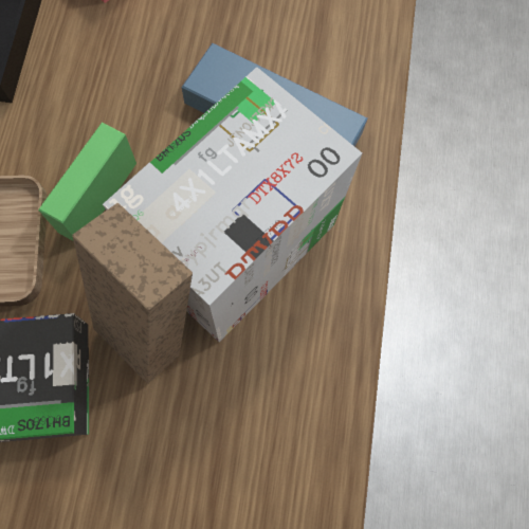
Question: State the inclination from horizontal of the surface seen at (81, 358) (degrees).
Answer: 90°

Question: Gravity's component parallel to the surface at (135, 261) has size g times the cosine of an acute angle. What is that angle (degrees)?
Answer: 77°

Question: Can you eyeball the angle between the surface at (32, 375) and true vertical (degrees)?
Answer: 90°

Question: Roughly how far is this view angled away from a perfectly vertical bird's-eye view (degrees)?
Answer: 18°

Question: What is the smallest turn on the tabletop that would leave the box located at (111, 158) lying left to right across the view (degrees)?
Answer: 61°

